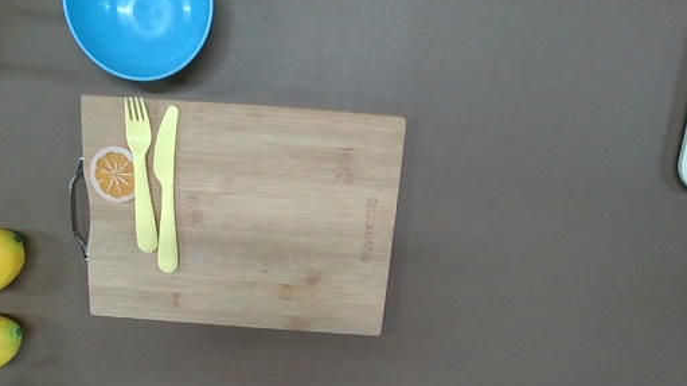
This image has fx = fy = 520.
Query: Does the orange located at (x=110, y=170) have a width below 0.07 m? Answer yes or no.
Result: yes
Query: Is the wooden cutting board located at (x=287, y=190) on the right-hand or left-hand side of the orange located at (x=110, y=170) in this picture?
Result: right
